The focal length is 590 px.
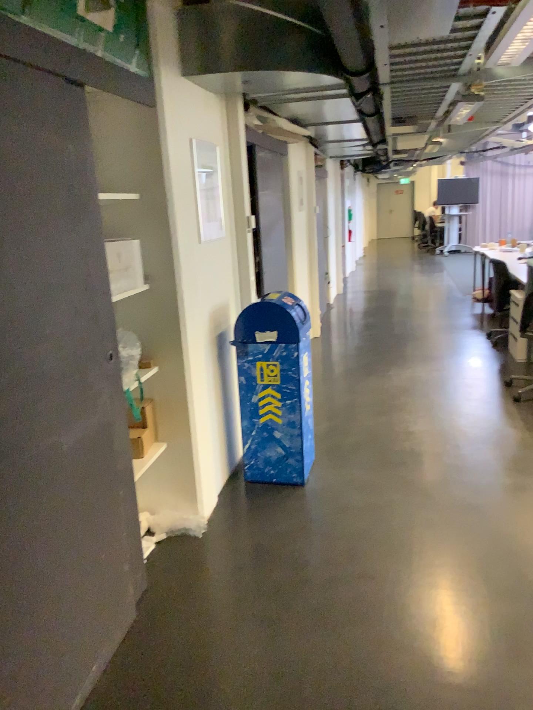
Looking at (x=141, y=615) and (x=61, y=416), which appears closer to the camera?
(x=61, y=416)

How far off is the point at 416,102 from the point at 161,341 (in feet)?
6.90

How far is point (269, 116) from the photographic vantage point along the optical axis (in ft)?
15.0

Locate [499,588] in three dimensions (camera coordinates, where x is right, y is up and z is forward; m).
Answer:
(0.95, -0.98, 2.40)

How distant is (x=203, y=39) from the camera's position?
2777 mm

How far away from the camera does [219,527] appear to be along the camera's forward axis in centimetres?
300

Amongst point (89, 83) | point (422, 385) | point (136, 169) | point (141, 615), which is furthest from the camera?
point (422, 385)

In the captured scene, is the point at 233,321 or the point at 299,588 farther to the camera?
the point at 233,321

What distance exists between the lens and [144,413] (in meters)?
2.84

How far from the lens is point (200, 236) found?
318cm

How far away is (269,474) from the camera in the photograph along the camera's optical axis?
11.1 ft

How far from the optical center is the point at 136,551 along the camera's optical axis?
2590 mm

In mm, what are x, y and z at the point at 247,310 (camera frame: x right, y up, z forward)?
(-99, 199, 3203)

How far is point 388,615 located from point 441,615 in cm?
20

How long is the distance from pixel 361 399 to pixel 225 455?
4.88ft

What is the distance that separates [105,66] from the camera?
2074 mm

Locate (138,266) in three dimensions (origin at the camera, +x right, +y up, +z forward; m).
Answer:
(-0.58, 0.37, 2.70)

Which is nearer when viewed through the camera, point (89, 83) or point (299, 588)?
point (89, 83)

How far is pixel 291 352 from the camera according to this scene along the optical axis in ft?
10.9

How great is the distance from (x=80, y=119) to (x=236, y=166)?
73.2 inches

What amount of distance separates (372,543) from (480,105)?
2.79m

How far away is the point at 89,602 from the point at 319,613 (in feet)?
2.91

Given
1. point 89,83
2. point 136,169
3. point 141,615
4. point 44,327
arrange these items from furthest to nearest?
point 136,169, point 141,615, point 89,83, point 44,327
